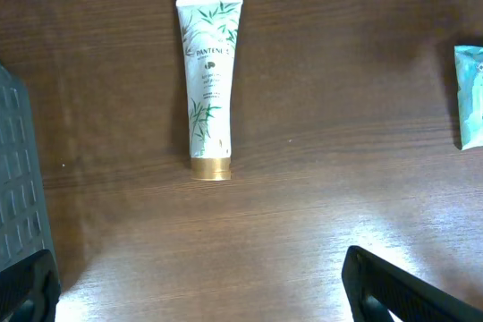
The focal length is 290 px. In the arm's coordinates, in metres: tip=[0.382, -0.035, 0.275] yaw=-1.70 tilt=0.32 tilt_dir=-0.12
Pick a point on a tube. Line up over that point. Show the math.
Tube: pixel (210, 17)
Spot straight below the gripper: (202, 162)
Gap right in the image ≈ 0.007 m
Gap up in the image ≈ 0.165 m
Image right, in the arm's axes = (cos(yaw), sin(yaw)) = (cos(-1.70), sin(-1.70)) = (-0.129, -0.992)
Image up, in the arm's axes = (-sin(yaw), cos(yaw)) = (0.992, -0.129)
Move = gap right · image right + gap up · image up = 0.007 · (-0.129, -0.992) + 0.165 · (0.992, -0.129) = (0.163, -0.028) m
Target = tip + move = (0.382, -0.035) + (0.163, -0.028) = (0.545, -0.063) m
Distance to move = √(0.163² + (-0.028)²) = 0.165 m
Lined up before moving (within 0.02 m)? 0.165 ≥ 0.02, so no
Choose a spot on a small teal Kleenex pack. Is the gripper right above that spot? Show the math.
Small teal Kleenex pack: pixel (470, 55)
Spot straight below the gripper: (202, 162)
Gap right in the image ≈ 0.321 m
Gap up in the image ≈ 0.130 m
Image right, in the arm's axes = (cos(yaw), sin(yaw)) = (cos(-1.70), sin(-1.70)) = (-0.129, -0.992)
Image up, in the arm's axes = (-sin(yaw), cos(yaw)) = (0.992, -0.129)
Move = gap right · image right + gap up · image up = 0.321 · (-0.129, -0.992) + 0.130 · (0.992, -0.129) = (0.088, -0.335) m
Target = tip + move = (0.382, -0.035) + (0.088, -0.335) = (0.470, -0.370) m
Distance to move = √(0.088² + (-0.335)²) = 0.346 m
Lined up (within 0.02 m)? 0.346 ≥ 0.02, so no
